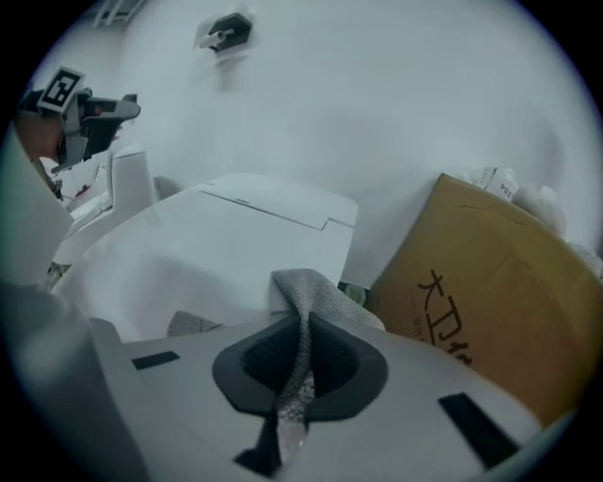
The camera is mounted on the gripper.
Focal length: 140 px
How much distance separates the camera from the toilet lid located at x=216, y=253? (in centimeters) Roughly 15.9 cm.
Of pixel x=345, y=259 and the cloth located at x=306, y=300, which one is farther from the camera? Pixel x=345, y=259 is more distant.
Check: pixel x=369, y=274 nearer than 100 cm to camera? yes
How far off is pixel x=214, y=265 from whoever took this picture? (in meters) About 0.145 m from the camera.
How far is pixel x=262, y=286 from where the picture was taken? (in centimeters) It's 13.6 cm away.
